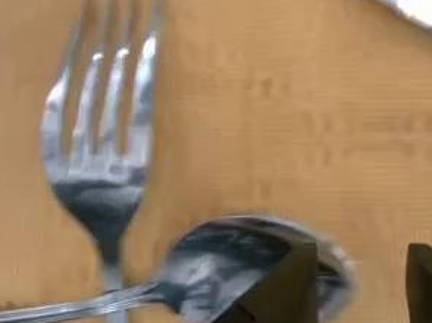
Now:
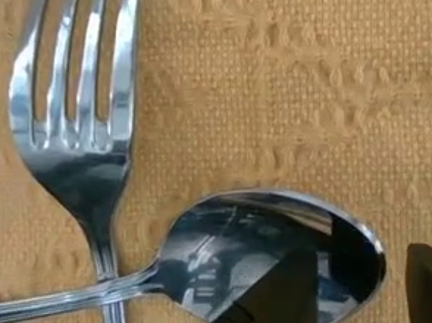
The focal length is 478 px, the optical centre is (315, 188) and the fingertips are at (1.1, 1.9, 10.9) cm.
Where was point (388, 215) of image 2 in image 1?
[359, 239]
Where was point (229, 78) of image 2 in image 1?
[229, 122]
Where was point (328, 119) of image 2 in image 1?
[310, 159]
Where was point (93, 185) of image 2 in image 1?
[110, 207]
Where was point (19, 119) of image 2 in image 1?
[48, 148]
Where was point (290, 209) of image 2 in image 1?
[278, 232]
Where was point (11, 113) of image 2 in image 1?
[41, 143]
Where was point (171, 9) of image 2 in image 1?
[181, 62]
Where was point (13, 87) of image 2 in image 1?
[45, 120]
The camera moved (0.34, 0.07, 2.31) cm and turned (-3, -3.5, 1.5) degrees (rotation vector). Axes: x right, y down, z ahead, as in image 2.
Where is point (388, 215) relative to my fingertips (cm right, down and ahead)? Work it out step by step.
Same point in image 1: (359, 239)
Lens distortion: small
Corrected for the turn = (359, 239) rotated by (3, 3.5, -1.5) degrees = (389, 213)
Parallax in y = 213 - 215 = -2 px, too small to triangulate
Depth ~ 11.6 cm
Right of the camera = (x - centre x) * depth / focal length = (388 - 315) * 11.6 / 478 = 1.8 cm
Down from the camera = (y - centre y) * depth / focal length = (215 - 188) * 11.6 / 478 = 0.7 cm
Offset = (right, down, depth) - fingertips = (1.8, 0.7, 11.6) - (1.1, 1.9, 10.9) = (0.7, -1.2, 0.7) cm
Would closing now pinch that exact spot? maybe
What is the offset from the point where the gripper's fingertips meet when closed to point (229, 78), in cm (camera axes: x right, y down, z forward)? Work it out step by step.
Same point in image 1: (229, 122)
Lens distortion: small
Corrected for the turn = (229, 122) rotated by (3, 3.5, -1.5) degrees = (256, 99)
Parallax in x = 256 - 229 = 27 px
Pixels from centre = 256 - 315 = -59 px
Depth = (focal length * move right - pixels from centre * move ahead) / parallax = (478 * 0.34 - (-59) * 2.31) / 27 = (162.52 - (-136.29)) / 27 = 298.81 / 27 = 11.1 cm
Right of the camera = (x - centre x) * depth / focal length = (229 - 315) * 11.1 / 478 = -2.0 cm
Down from the camera = (y - centre y) * depth / focal length = (78 - 188) * 11.1 / 478 = -2.6 cm
Offset = (right, down, depth) - fingertips = (-2.0, -2.6, 11.1) - (1.1, 1.9, 10.9) = (-3.1, -4.5, 0.2) cm
Would closing now pinch that exact spot? no
